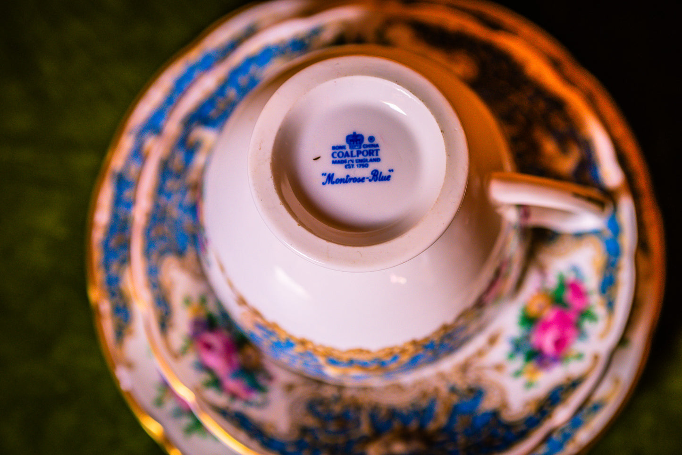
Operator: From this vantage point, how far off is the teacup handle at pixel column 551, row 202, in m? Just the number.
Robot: 0.169
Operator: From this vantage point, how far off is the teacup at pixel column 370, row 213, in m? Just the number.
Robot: 0.160
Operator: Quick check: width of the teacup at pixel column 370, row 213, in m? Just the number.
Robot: 0.083
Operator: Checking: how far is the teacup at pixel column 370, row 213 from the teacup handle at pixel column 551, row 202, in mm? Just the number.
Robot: 48
